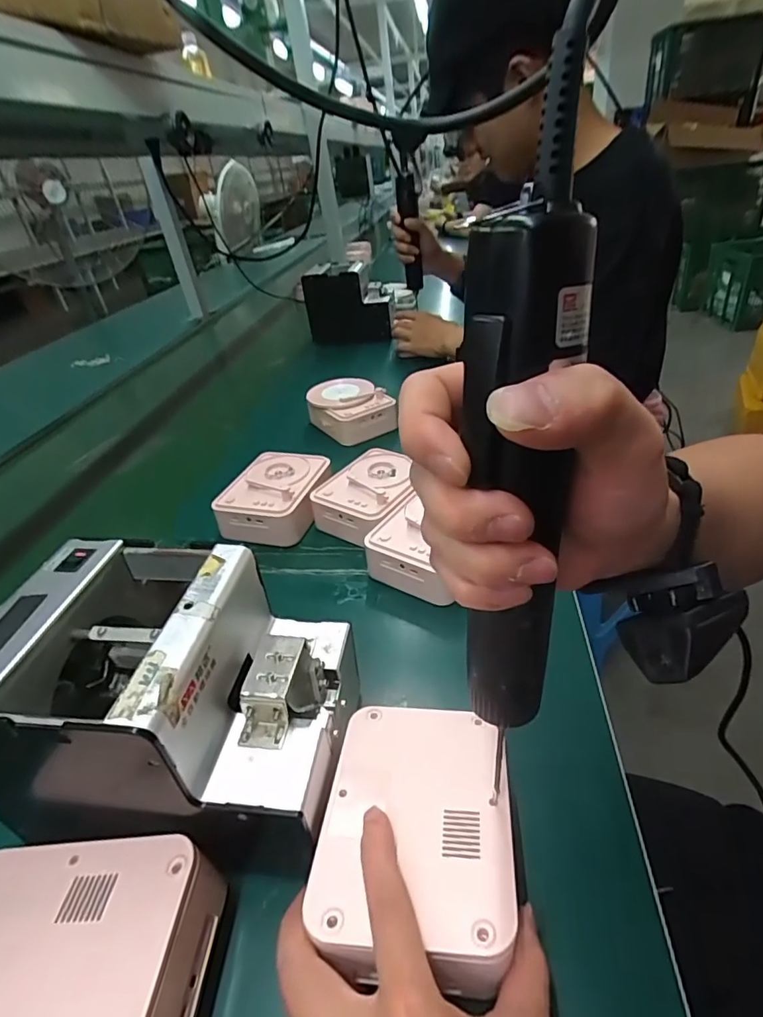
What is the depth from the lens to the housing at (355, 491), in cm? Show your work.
Opposite edges: (398, 452), (324, 533)
Real size parallel to the image plane: about 12.3 cm
Size in the image = sqrt((398 - 324)^2 + (533 - 452)^2) = 110 px
Focal length: about 500 px
Depth = focal length * real size / size in the image = 500 * 12.3 / 110 = 55.9 cm
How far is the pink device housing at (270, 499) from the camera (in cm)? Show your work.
Opposite edges: (220, 534), (329, 460)
Real size parallel to the image plane: about 15.3 cm
Size in the image = sqrt((329 - 220)^2 + (534 - 460)^2) = 132 px
Depth = focal length * real size / size in the image = 500 * 15.3 / 132 = 58.0 cm
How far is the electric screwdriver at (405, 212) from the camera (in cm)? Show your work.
Opposite edges: (402, 147), (414, 293)
Real size parallel to the image plane: about 27.2 cm
Size in the image = sqrt((414 - 402)^2 + (293 - 147)^2) = 146 px
Depth = focal length * real size / size in the image = 500 * 27.2 / 146 = 93.2 cm
